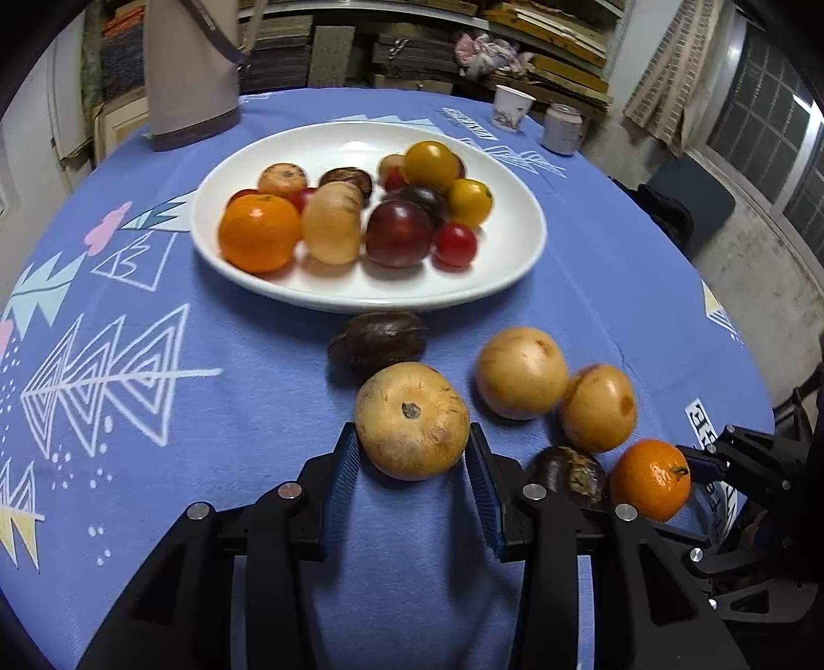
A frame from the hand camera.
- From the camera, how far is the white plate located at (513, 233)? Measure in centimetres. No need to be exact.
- 22 cm
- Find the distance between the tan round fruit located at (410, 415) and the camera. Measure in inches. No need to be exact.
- 4 in
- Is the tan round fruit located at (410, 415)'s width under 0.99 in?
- no
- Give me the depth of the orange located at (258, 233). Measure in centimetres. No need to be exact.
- 14 cm
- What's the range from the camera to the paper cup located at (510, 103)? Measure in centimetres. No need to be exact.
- 41 cm
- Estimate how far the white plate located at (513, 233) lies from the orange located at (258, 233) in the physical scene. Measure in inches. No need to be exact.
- 7 in
